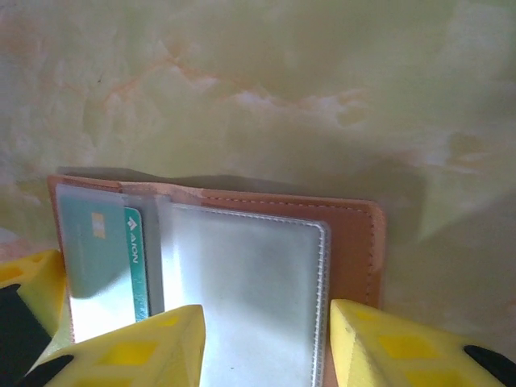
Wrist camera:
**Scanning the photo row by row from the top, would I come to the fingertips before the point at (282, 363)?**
Yes

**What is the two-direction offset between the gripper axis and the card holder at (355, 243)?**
Right 2.5 centimeters; up 2.2 centimeters

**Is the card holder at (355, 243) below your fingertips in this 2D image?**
No

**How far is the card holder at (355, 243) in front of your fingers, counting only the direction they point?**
0.7 centimeters

